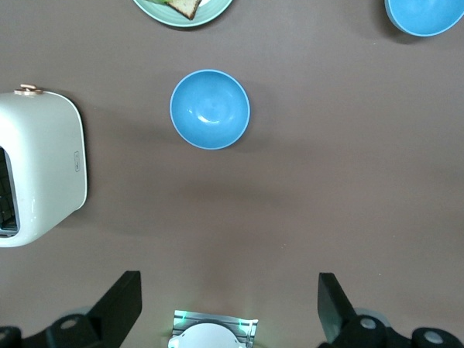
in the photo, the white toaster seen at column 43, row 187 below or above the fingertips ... Above
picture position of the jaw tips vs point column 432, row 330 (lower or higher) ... Higher
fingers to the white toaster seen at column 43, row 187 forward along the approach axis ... 29.4 cm
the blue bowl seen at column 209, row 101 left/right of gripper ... Left
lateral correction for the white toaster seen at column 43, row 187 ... Left 30.7 cm
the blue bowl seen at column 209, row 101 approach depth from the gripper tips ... 39.4 cm
